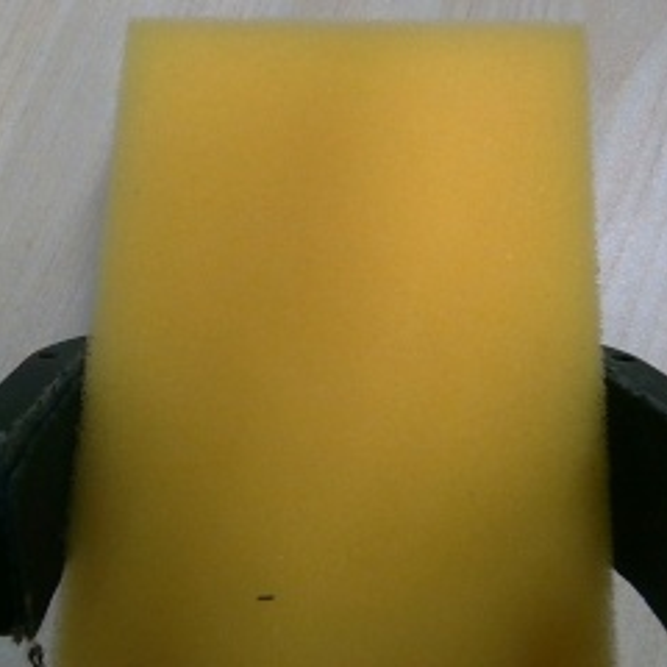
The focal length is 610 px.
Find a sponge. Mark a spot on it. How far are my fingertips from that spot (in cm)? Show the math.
Where the fingertips would meet: at (324, 373), depth ~ 11.4 cm
Sponge: at (337, 334), depth ~ 7.7 cm
Forward = object depth - fingertip depth = 7.7 - 11.4 = -3.7 cm
Right of the fingertips ~ -0.1 cm
Down from the fingertips ~ -0.7 cm
Total distance = sqrt(forward**2 + right**2 + down**2) = sqrt((-3.7)**2 + (-0.1)**2 + (-0.7)**2) = 3.8 cm
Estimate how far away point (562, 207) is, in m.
0.079
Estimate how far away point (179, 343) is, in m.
0.078
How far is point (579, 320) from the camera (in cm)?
7.9
